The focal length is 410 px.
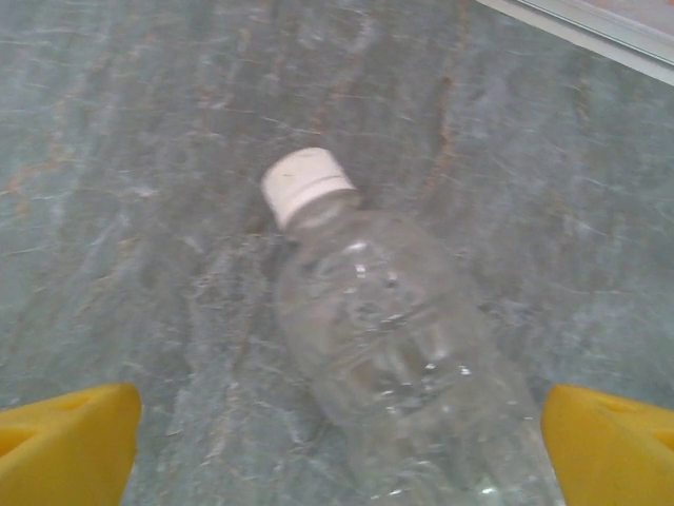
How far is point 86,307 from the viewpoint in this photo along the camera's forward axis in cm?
20.1

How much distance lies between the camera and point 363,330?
0.123m

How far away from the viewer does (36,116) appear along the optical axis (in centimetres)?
23.2

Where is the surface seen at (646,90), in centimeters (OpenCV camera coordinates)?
(13.0, -6.8, 17.4)

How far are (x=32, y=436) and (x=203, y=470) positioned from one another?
125 mm

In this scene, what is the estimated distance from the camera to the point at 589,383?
0.511ft

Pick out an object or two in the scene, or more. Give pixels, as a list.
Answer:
- clear bottle (390, 337)

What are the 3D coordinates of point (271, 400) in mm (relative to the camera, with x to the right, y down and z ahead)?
(-30, 64, 176)

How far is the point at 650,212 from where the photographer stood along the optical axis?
0.164 m

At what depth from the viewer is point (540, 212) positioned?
0.563 feet

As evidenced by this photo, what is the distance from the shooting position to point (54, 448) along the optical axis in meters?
0.067

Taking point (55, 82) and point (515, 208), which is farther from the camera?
point (55, 82)

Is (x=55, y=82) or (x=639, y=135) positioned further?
(x=55, y=82)

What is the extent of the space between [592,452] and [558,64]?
0.169m

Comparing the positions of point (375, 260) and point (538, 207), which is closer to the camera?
point (375, 260)

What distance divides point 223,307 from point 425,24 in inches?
6.53

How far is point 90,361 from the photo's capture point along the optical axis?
0.639 ft

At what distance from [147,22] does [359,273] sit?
206 millimetres
